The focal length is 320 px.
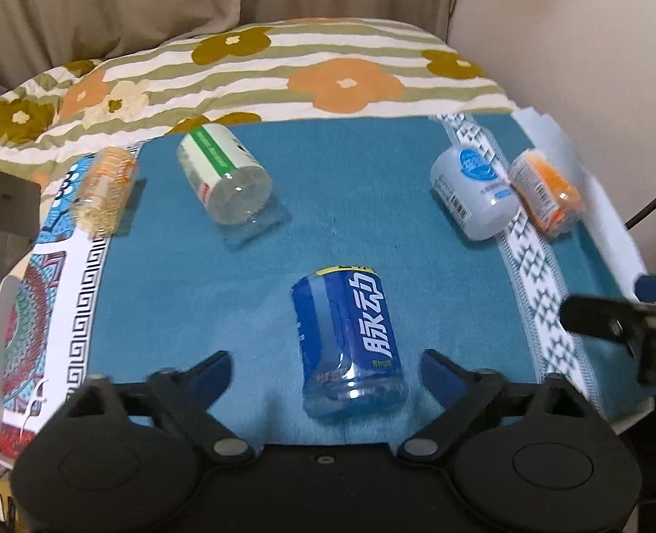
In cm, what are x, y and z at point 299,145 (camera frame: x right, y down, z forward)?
(-3.2, -13.5, 34.2)

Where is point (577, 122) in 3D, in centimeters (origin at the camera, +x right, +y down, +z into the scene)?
(68.8, -40.9, 62.5)

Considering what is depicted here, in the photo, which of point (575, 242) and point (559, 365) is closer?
point (559, 365)

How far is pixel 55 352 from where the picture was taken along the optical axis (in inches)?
8.60

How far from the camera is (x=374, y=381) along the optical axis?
0.552 ft

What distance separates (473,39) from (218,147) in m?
1.239

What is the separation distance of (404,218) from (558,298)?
177mm

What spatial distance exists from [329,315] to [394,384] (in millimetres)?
55

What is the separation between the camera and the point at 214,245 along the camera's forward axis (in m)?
0.277

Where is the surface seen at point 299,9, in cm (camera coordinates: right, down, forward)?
(-11.6, -107.8, 102.7)

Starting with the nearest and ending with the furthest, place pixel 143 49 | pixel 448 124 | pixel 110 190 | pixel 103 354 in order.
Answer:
pixel 103 354
pixel 110 190
pixel 448 124
pixel 143 49

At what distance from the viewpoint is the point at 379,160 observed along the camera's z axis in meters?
0.333

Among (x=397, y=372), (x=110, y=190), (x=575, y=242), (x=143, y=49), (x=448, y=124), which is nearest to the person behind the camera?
(x=397, y=372)

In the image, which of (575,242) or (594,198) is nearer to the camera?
(594,198)

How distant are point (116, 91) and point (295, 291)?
1.057 m

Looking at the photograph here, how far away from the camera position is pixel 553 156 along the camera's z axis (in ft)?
1.106

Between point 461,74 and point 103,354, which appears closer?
point 103,354

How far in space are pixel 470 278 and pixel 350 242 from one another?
112 mm

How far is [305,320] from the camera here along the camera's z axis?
7.53 inches

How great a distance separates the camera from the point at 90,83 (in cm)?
79.1

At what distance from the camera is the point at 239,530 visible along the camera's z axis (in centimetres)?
3.7

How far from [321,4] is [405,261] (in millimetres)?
1334

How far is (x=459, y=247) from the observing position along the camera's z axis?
0.921 feet
